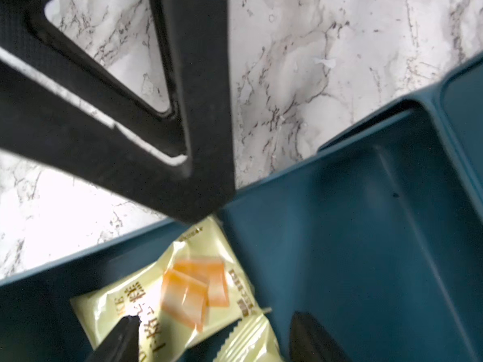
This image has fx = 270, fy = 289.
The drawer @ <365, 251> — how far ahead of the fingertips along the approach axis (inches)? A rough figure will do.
For the fingertips to be even with the drawer @ <365, 251>, the arm must advance 2 inches.
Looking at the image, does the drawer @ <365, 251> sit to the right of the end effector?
yep
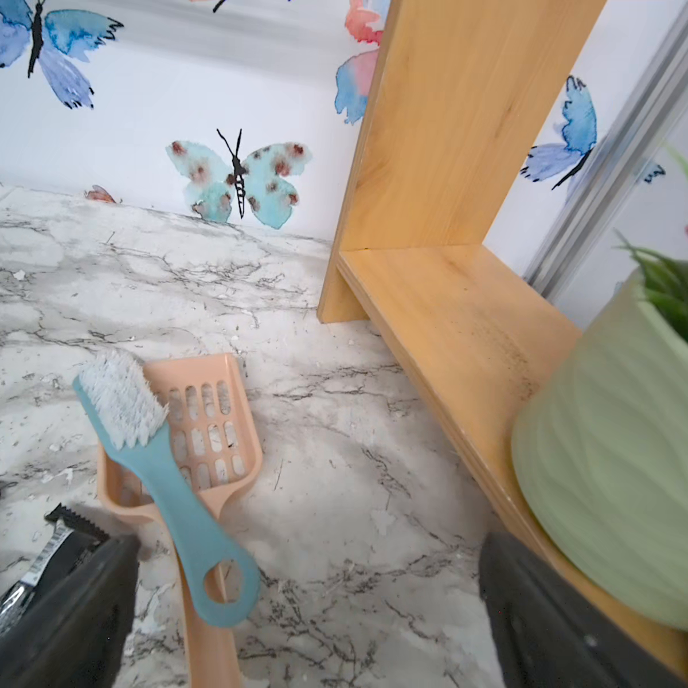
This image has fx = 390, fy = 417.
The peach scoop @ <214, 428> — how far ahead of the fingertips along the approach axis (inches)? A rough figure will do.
For the fingertips to be even with the peach scoop @ <214, 428>, the arm must advance 6 inches.
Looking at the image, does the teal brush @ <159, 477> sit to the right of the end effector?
nope
